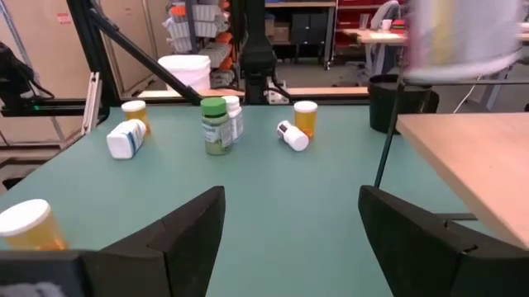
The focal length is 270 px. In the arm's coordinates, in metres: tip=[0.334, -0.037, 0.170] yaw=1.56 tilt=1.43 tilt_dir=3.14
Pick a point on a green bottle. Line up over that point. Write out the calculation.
Green bottle: pixel (216, 119)
Going straight down, the gripper lands: below the image
Offset right in the image ~ -0.100 m
Offset up in the image ~ 0.336 m
Image right, in the arm's axes = (cos(yaw), sin(yaw)) = (cos(1.56), sin(1.56)) = (0.011, 1.000)
Image up, in the arm's axes = (-sin(yaw), cos(yaw)) = (-1.000, 0.011)
Move = offset right * image right + offset up * image up = -0.100 * (0.011, 1.000) + 0.336 * (-1.000, 0.011) = (-0.337, -0.096) m
Goal = tip + move = (0.334, -0.037) + (-0.337, -0.096) = (-0.003, -0.133) m
Distance to move = sqrt((-0.337)**2 + (-0.096)**2) = 0.350 m
Lined up to begin with (within 0.02 m)? 0.350 >= 0.02, so no
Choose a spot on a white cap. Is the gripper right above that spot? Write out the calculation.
White cap: pixel (26, 214)
Going straight down, the gripper lands: below the image
Offset right in the image ~ -0.256 m
Offset up in the image ~ 0.115 m
Image right, in the arm's axes = (cos(yaw), sin(yaw)) = (cos(1.56), sin(1.56)) = (0.011, 1.000)
Image up, in the arm's axes = (-sin(yaw), cos(yaw)) = (-1.000, 0.011)
Move = offset right * image right + offset up * image up = -0.256 * (0.011, 1.000) + 0.115 * (-1.000, 0.011) = (-0.118, -0.255) m
Goal = tip + move = (0.334, -0.037) + (-0.118, -0.255) = (0.216, -0.292) m
Distance to move = sqrt((-0.118)**2 + (-0.255)**2) = 0.281 m
Lined up (within 0.02 m)? 0.281 >= 0.02, so no
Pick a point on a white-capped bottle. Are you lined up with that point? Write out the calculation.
White-capped bottle: pixel (234, 108)
Going straight down, the gripper lands: below the image
Offset right in the image ~ -0.074 m
Offset up in the image ~ 0.385 m
Image right, in the arm's axes = (cos(yaw), sin(yaw)) = (cos(1.56), sin(1.56)) = (0.011, 1.000)
Image up, in the arm's axes = (-sin(yaw), cos(yaw)) = (-1.000, 0.011)
Move = offset right * image right + offset up * image up = -0.074 * (0.011, 1.000) + 0.385 * (-1.000, 0.011) = (-0.386, -0.070) m
Goal = tip + move = (0.334, -0.037) + (-0.386, -0.070) = (-0.052, -0.107) m
Distance to move = sqrt((-0.386)**2 + (-0.070)**2) = 0.392 m
Lined up (within 0.02 m)? 0.392 >= 0.02, so no
